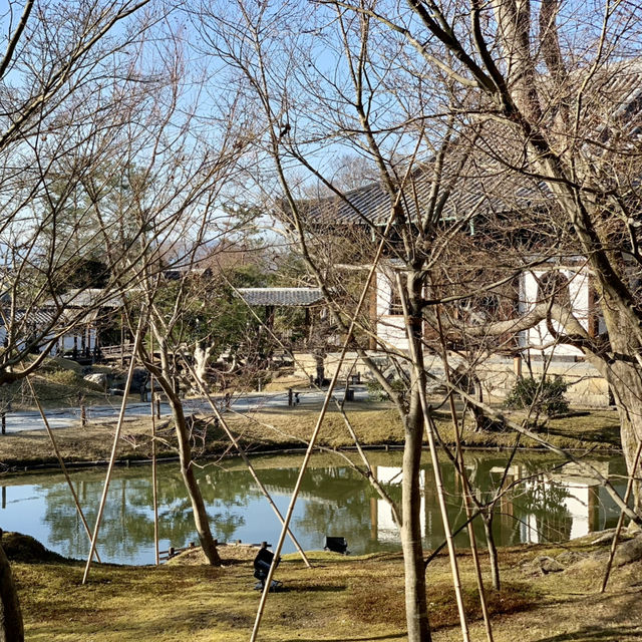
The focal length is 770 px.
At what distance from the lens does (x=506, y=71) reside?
4262 millimetres

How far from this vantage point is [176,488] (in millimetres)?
13062

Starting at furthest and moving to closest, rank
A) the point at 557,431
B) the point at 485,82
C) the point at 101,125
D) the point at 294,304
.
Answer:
the point at 294,304 > the point at 557,431 > the point at 101,125 > the point at 485,82

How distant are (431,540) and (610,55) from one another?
658 cm

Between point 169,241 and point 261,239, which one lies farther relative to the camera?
point 261,239

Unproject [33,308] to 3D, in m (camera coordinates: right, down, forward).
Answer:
(-1.63, -0.07, 4.36)

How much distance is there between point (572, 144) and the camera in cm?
319

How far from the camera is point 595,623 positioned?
184 inches

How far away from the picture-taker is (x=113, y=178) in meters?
4.94

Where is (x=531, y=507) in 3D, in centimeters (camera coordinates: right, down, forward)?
(296, 262, 1084)

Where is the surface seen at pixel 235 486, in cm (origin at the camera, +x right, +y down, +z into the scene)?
(-145, 278, 1296)

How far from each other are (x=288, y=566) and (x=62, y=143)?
4.63m

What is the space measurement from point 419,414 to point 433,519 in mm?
6080

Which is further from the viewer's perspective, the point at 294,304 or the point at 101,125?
the point at 294,304

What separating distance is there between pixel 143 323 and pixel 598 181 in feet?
14.7

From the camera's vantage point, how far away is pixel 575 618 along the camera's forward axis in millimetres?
4773

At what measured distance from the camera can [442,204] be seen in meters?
4.57

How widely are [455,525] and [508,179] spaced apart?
624 cm

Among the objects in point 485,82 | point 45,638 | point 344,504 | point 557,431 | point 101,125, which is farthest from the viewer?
point 557,431

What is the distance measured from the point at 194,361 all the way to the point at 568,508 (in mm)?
8473

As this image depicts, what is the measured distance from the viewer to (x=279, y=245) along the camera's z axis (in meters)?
5.44

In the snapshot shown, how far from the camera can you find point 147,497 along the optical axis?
1211 cm

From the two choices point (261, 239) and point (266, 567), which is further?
point (261, 239)
